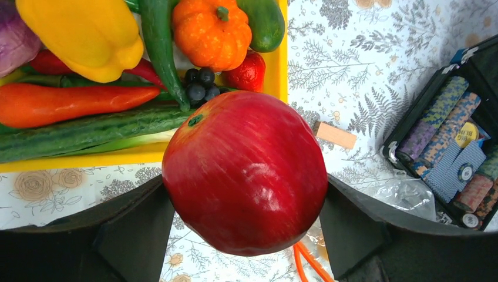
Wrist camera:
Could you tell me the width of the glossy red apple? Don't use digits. Seventy-four millimetres.
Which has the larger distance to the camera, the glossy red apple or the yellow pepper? The yellow pepper.
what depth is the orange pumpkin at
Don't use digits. Two hundred thirty-three millimetres.
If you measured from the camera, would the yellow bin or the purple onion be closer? The purple onion.
